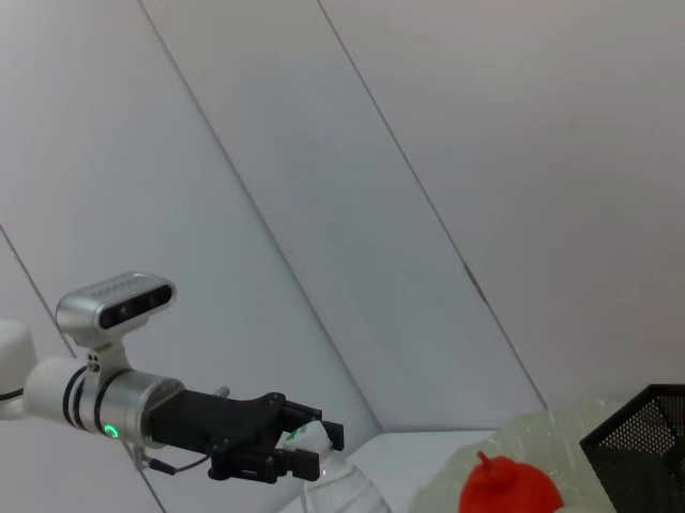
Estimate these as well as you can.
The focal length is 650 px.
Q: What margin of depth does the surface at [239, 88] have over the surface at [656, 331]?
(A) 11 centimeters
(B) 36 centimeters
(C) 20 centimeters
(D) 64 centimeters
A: B
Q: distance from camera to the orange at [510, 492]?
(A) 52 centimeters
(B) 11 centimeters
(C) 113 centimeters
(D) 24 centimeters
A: A
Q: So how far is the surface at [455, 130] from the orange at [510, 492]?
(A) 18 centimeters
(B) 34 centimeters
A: B
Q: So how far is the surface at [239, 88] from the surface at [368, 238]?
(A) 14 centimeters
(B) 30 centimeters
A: B
